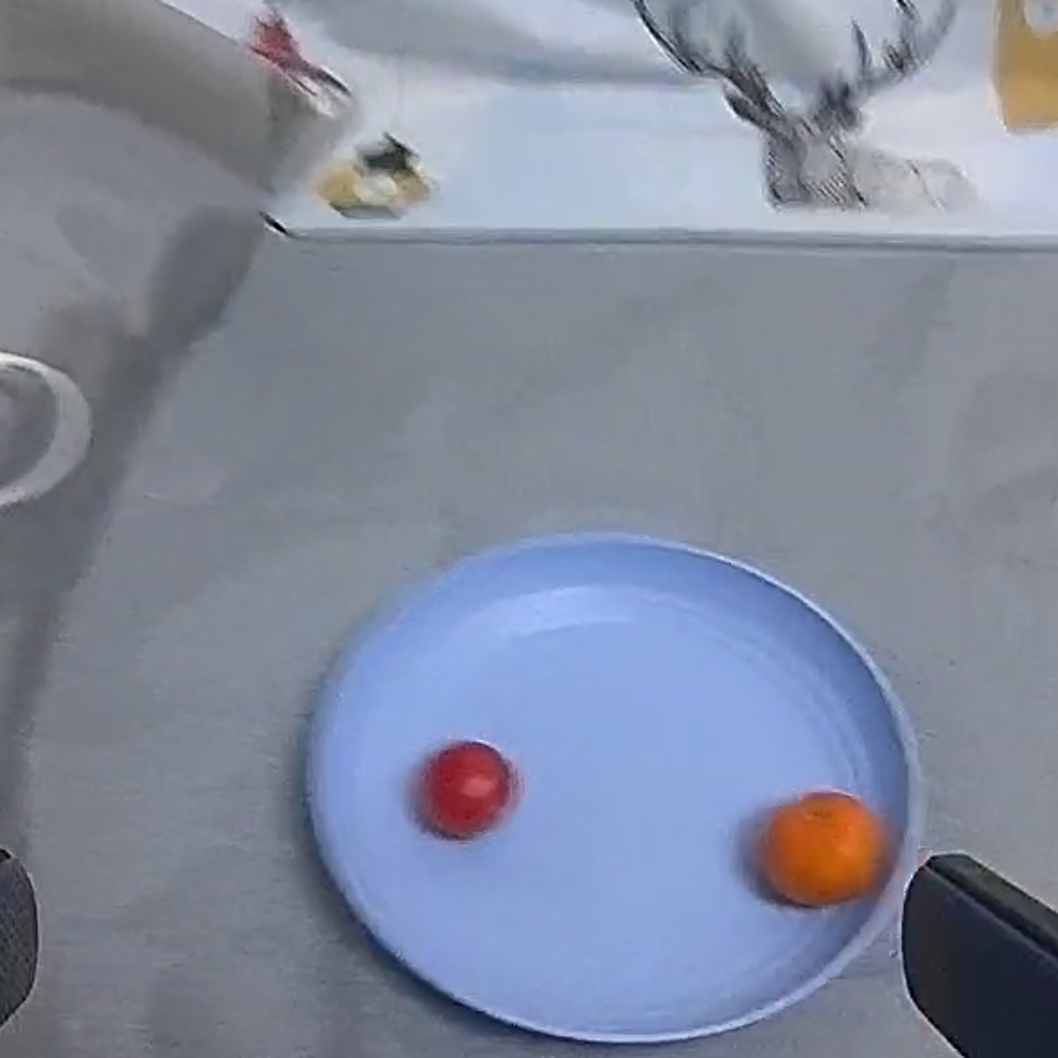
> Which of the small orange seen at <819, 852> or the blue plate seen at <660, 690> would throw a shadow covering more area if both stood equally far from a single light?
the blue plate
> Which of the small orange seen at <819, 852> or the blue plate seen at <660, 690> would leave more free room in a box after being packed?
the small orange
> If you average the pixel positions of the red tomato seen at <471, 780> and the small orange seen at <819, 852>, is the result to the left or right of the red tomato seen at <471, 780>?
right
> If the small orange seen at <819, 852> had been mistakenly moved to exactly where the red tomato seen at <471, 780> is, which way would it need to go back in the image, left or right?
right
